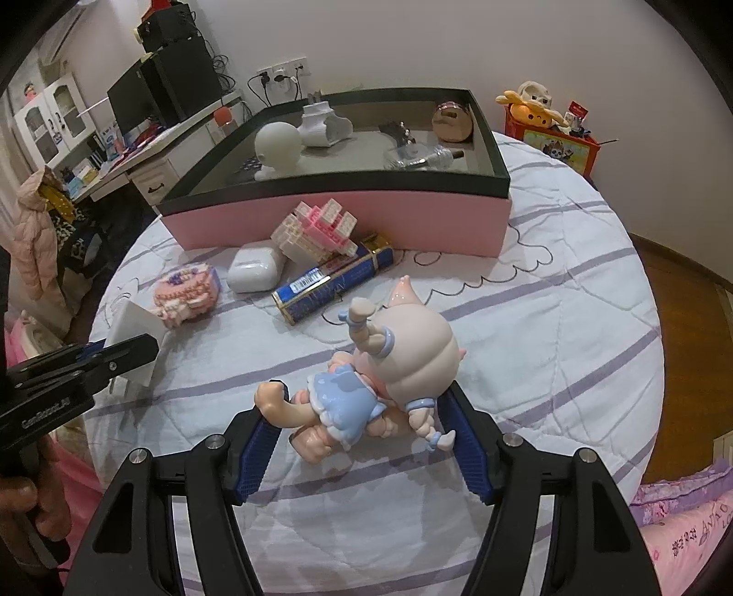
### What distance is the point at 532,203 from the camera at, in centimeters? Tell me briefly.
Roughly 19.2 cm from the viewpoint.

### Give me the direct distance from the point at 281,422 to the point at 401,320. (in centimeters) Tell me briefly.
Straight line: 5.4 cm.

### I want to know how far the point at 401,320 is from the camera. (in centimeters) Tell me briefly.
The camera is 9.5 cm from the point at 401,320.

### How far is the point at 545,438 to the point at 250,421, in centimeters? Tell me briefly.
roughly 13.0 cm

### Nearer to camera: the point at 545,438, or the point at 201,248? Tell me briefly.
That would be the point at 545,438.

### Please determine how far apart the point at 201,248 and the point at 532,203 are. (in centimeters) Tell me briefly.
About 29.7 cm.

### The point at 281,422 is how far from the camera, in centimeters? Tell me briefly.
Somewhere near 8.8 cm.

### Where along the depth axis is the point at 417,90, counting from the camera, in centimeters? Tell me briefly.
Estimated at 25.6 cm.

